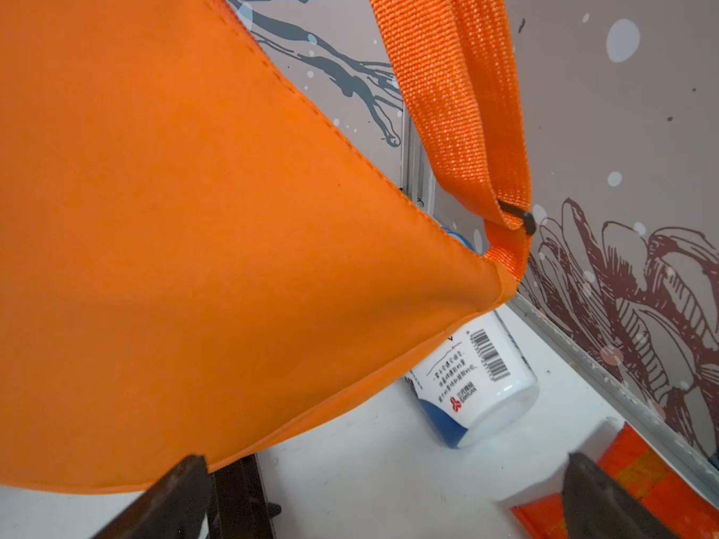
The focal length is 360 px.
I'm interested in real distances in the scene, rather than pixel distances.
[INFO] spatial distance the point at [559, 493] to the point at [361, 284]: 0.16 m
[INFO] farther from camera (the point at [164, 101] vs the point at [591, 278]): the point at [591, 278]
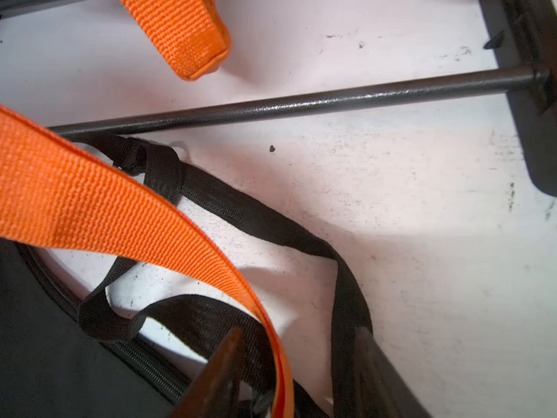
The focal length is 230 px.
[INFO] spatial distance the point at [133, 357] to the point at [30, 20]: 0.41 m
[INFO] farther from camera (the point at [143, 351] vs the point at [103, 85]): the point at [103, 85]
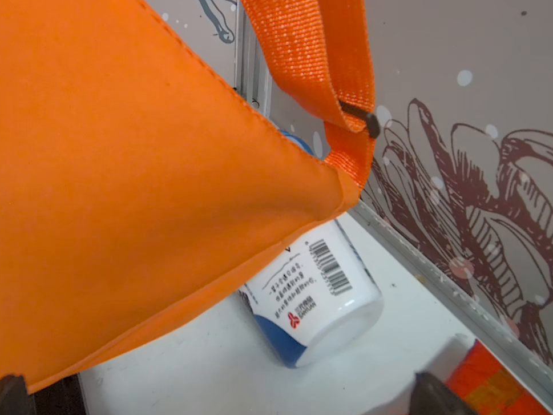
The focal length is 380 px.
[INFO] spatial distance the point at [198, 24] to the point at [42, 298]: 0.43 m
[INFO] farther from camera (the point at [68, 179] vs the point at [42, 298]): the point at [42, 298]
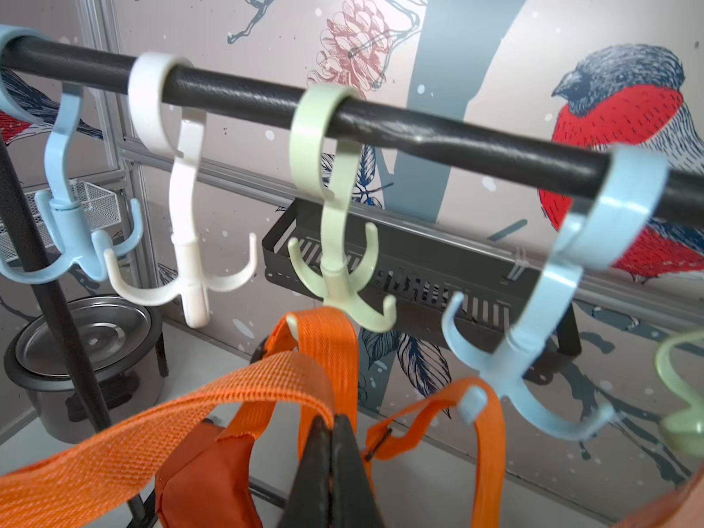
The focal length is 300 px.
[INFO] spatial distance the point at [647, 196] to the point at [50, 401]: 0.65 m
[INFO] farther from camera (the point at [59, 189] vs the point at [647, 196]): the point at [59, 189]
